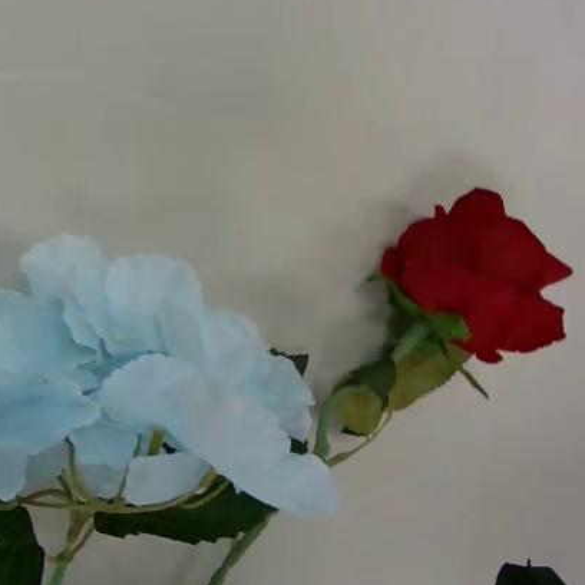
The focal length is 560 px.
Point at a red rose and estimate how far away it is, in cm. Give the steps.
Position in the image: (481, 264)
Edges: (426, 220), (550, 343)
Size in pixels = sqrt((550 - 426)^2 + (343 - 220)^2) = 175 px
Physical size: about 7.7 cm
Distance = focal length * physical size / size in pixels = 560 * 7.7 / 175 = 24.6 cm
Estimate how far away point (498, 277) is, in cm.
24.6
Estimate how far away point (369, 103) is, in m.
0.27
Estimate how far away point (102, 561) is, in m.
0.25
